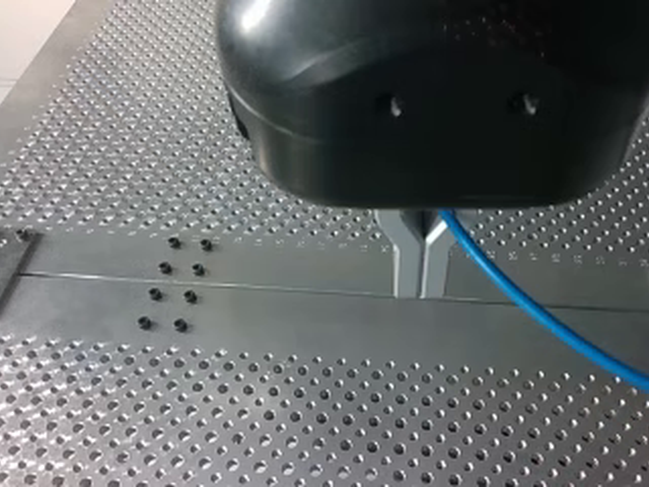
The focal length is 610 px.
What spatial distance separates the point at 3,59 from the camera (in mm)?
832

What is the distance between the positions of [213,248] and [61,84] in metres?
0.340

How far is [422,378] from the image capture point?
488mm

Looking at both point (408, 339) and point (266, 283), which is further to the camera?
point (266, 283)

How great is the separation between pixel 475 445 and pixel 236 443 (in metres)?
0.178

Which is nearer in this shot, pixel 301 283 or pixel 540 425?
pixel 540 425

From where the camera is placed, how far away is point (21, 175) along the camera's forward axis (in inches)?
26.33

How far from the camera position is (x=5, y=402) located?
494mm

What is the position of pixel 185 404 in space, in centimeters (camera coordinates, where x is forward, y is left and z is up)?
(48.4, 10.7, -12.5)

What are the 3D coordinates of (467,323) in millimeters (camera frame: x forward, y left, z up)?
(521, -123, -69)

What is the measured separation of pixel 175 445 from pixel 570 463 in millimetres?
291

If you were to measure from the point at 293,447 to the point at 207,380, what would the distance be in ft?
0.299

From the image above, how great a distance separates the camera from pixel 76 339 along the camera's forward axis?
1.739 ft

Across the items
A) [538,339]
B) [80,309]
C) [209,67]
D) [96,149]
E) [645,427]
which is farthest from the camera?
[209,67]

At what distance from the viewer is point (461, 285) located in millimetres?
549

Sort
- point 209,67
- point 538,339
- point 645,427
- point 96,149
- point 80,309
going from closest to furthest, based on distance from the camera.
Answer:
1. point 645,427
2. point 538,339
3. point 80,309
4. point 96,149
5. point 209,67

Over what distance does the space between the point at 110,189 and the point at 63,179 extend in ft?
0.176

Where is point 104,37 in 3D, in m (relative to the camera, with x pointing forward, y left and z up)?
(0.840, 0.285, 0.268)

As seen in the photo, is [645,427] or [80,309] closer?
[645,427]

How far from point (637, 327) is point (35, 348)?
1.660ft

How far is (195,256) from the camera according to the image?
1.921 ft

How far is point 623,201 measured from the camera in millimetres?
608

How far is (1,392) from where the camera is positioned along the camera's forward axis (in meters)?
0.500
